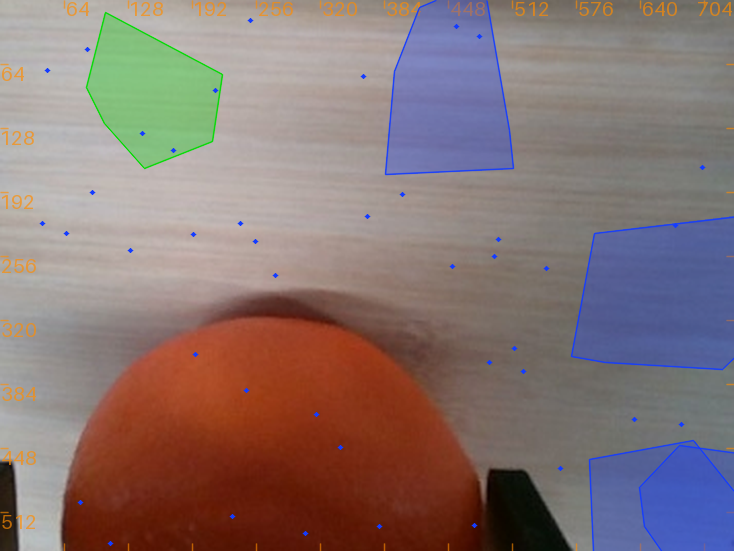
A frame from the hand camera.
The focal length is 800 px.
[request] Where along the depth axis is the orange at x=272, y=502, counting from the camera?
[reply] About 123 mm
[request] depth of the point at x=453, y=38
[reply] About 128 mm
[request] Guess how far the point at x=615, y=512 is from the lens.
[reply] About 183 mm
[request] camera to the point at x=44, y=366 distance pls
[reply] About 172 mm
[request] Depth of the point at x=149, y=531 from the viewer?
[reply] About 123 mm
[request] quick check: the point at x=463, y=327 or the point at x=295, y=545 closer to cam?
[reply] The point at x=295, y=545
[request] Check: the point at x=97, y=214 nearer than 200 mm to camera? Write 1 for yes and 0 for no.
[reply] 1
